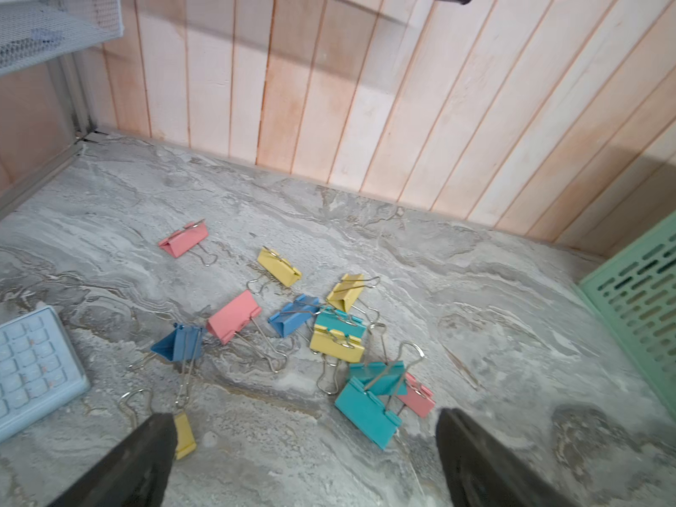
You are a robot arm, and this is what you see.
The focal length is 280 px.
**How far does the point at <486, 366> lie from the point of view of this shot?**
About 33.3 centimetres.

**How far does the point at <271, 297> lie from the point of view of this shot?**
About 30.3 centimetres.

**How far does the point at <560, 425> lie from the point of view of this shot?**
About 31.3 centimetres.

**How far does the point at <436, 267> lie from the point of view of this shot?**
About 42.7 centimetres.

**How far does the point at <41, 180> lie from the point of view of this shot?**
About 30.5 centimetres.

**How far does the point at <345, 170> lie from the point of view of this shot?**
About 51.9 centimetres.

